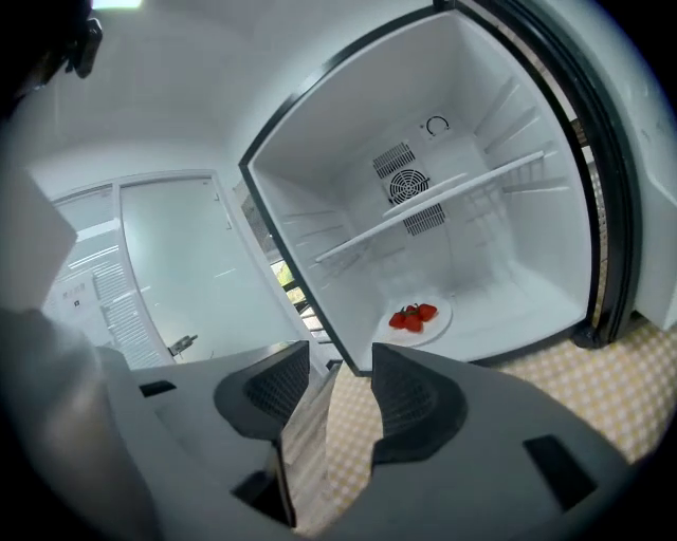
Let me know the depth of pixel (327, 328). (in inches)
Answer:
about 10.6 inches
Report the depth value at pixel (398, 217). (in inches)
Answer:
about 7.2 inches
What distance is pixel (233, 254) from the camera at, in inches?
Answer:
about 51.1 inches
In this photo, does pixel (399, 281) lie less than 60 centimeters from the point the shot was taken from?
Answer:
yes
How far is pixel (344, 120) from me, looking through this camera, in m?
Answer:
about 0.203 meters
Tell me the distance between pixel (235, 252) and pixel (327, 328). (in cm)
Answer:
about 143.3 centimeters
